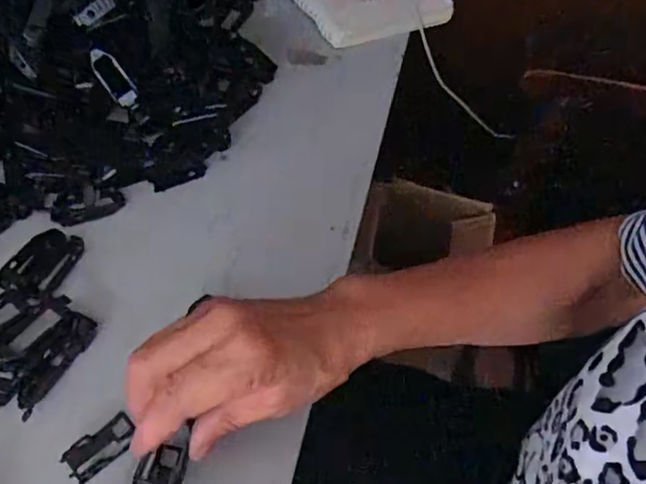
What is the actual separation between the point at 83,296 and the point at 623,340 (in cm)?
30.2

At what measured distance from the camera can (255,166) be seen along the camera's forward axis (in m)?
0.454

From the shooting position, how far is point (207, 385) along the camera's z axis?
0.262m

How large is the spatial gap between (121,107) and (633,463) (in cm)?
39.5

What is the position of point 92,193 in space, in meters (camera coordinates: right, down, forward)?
(-0.167, -0.035, 0.405)

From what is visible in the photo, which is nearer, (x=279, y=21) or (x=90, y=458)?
(x=90, y=458)

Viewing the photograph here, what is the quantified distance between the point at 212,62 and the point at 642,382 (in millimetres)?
397

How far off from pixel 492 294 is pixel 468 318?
2.1 cm

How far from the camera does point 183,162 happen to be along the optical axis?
0.439 m

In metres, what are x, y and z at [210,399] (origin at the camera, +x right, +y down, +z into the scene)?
(-0.053, 0.074, 0.264)

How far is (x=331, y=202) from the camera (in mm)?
446

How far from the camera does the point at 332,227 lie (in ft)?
1.400

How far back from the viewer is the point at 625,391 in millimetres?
231

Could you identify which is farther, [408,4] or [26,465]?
[408,4]

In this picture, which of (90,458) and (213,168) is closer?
(90,458)

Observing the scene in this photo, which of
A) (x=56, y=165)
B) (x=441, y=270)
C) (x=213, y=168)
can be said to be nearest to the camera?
(x=441, y=270)

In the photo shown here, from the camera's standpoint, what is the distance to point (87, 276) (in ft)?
1.218

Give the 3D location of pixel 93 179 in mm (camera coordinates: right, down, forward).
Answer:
(-167, -46, 407)

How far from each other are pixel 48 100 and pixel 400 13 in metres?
0.359

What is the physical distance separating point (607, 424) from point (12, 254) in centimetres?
35.0

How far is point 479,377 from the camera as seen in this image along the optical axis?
1.651ft

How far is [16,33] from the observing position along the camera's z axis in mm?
403

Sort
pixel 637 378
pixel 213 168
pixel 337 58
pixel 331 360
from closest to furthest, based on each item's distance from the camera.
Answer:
1. pixel 637 378
2. pixel 331 360
3. pixel 213 168
4. pixel 337 58
